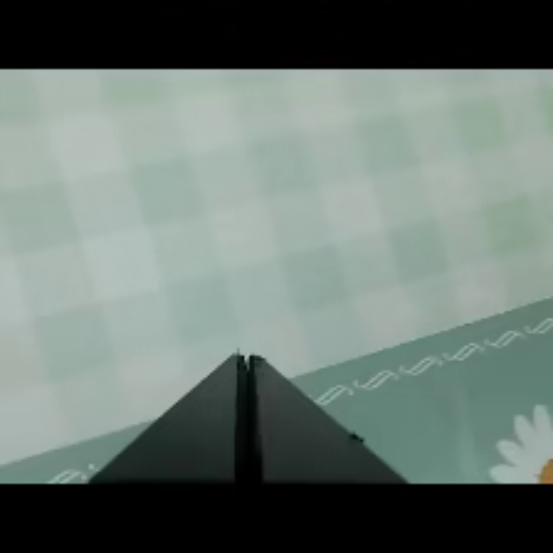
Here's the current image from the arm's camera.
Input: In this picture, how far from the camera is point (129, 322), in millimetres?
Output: Roughly 352 millimetres from the viewpoint.
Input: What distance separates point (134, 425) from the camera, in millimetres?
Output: Point (134, 425) sits about 349 millimetres away.
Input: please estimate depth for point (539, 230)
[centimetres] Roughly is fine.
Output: Point (539, 230) sits about 43 centimetres away.
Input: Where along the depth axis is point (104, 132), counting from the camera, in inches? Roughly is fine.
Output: Roughly 14 inches from the viewpoint.
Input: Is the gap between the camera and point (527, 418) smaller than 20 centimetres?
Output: No
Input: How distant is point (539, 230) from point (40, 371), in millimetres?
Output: Estimated: 352 millimetres.
